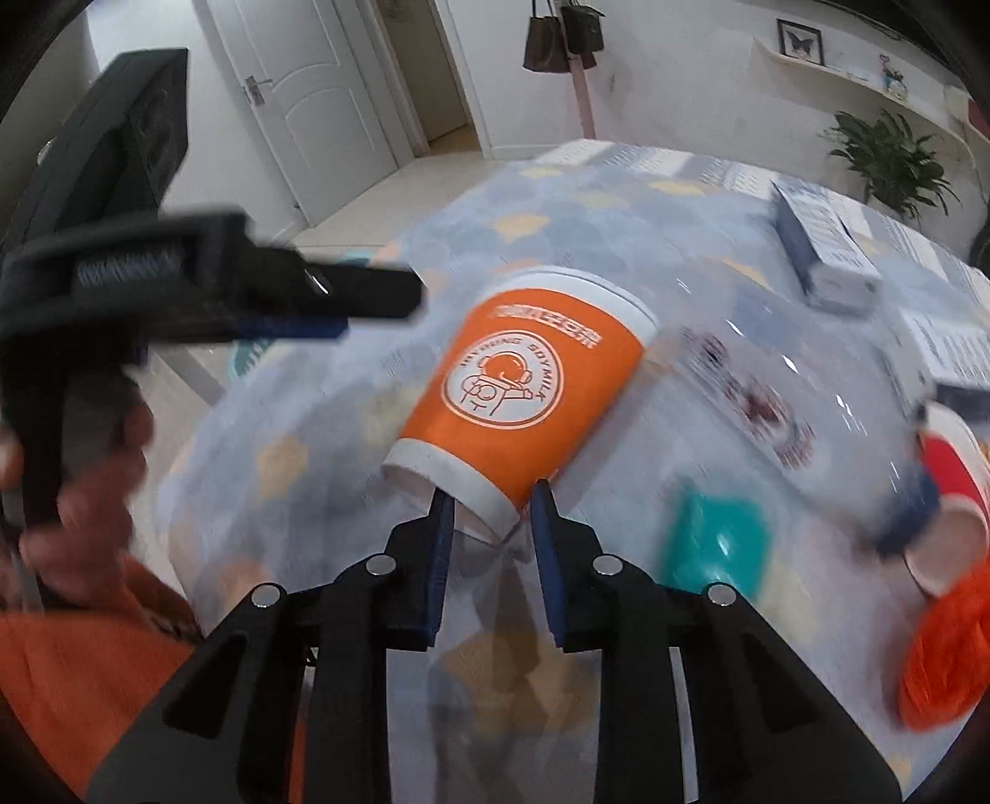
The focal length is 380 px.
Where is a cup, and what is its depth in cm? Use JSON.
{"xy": [548, 347], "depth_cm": 14.5}
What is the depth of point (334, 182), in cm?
178.5
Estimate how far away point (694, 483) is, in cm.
14.6
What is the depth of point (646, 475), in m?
0.154
